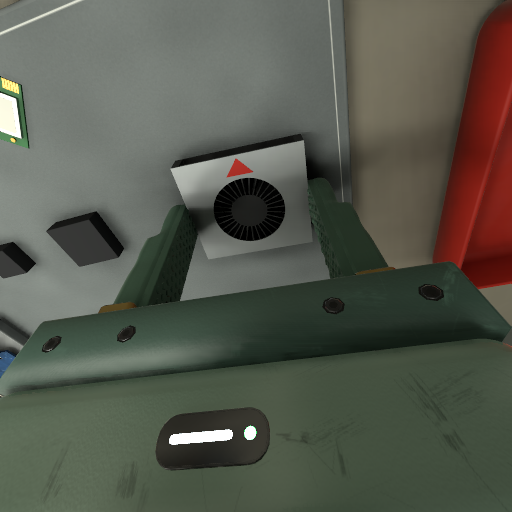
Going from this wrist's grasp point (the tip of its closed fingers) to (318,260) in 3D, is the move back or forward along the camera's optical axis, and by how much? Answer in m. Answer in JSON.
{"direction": "forward", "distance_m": 0.038}

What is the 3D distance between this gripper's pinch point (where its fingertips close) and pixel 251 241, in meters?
0.02

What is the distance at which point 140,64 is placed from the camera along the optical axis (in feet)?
0.38

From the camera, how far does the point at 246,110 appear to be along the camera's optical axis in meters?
0.13

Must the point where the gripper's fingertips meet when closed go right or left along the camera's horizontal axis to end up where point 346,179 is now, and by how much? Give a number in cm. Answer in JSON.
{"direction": "right", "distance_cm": 5.5}

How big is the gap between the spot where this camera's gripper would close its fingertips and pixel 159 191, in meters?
0.05

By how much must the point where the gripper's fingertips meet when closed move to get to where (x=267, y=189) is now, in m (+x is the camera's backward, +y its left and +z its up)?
(0.003, -0.010, 0.009)

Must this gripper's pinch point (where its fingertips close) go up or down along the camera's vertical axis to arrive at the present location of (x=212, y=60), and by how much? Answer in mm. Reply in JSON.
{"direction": "up", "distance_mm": 57}

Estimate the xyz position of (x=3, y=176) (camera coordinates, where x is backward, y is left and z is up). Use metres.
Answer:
(-0.147, 0.140, 0.044)

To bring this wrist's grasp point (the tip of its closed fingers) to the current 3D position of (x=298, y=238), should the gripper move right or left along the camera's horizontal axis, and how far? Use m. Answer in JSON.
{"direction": "right", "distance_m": 0.029}

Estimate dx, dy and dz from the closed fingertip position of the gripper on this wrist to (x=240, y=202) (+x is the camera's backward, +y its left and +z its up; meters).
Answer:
(0.005, 0.005, 0.002)

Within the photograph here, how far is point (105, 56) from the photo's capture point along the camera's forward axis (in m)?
0.11

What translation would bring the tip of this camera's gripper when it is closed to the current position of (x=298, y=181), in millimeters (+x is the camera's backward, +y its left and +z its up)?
(14, -26, 11)

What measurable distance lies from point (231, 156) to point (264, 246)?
0.188 ft

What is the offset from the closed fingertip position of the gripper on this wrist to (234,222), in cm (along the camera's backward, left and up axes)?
(-0.8, 0.9, -0.7)

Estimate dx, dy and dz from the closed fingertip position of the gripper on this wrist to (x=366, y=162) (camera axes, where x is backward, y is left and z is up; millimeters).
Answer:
(-2, -67, 26)

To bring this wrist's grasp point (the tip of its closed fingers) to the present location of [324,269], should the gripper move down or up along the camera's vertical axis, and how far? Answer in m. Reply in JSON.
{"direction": "down", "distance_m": 0.037}

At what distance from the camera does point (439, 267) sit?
6.2 centimetres

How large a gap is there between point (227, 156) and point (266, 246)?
0.06 m

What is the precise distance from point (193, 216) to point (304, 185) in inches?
2.48
